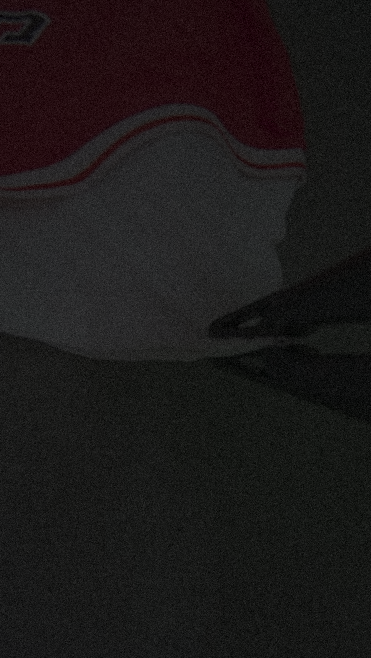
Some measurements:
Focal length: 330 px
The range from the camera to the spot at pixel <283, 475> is 145 mm.
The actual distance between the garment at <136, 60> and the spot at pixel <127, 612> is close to 242 mm.
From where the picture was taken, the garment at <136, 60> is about 152 mm away.
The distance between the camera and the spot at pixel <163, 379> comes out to 143 mm.
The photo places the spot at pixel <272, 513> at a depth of 143 mm.
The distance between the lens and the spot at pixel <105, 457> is 137 mm.
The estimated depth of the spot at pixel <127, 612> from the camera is 132 mm.
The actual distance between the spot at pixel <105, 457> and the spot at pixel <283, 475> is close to 77 mm.
